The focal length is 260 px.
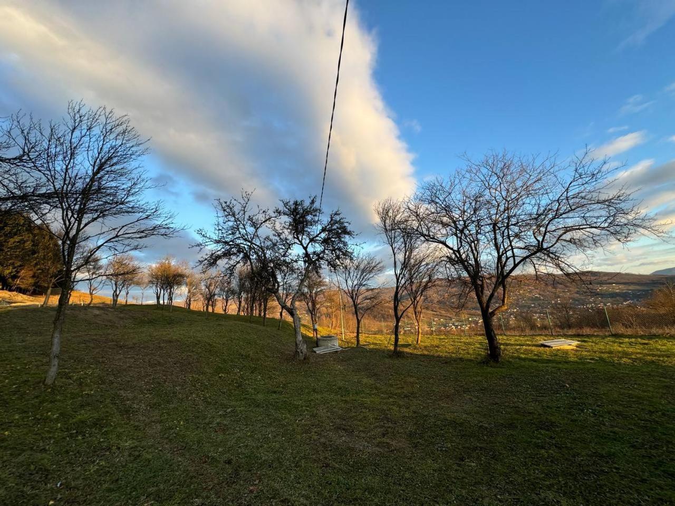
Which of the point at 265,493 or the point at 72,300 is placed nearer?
the point at 265,493

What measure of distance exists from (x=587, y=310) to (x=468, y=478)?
23350 mm

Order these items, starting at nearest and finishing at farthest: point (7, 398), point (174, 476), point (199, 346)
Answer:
point (174, 476) → point (7, 398) → point (199, 346)

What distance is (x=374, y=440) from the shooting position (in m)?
5.18

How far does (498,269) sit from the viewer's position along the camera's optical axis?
11.2m

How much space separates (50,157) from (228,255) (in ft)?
25.5

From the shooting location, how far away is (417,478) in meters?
3.88

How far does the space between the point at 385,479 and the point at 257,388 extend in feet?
19.6

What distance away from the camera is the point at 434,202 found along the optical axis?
12.1 metres

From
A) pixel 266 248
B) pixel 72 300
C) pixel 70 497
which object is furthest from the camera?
pixel 72 300

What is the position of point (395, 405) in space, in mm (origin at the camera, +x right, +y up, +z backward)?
(1599, -4191, -7184)

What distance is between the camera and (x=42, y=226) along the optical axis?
22.6 feet

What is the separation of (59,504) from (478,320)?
35.4m

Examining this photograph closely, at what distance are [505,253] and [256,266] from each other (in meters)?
12.0

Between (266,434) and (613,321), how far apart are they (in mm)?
24379

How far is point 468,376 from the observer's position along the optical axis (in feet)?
32.2

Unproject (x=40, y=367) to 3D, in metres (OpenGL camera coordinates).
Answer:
(-8.19, -3.17, -7.22)

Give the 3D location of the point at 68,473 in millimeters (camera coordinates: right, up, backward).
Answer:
(-3805, -3119, -3699)

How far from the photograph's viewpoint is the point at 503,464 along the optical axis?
4137mm

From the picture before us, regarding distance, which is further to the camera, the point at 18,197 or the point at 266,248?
the point at 266,248

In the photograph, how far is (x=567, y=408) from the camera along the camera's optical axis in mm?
6141

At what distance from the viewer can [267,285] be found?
44.7 feet

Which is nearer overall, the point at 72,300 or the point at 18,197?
the point at 18,197
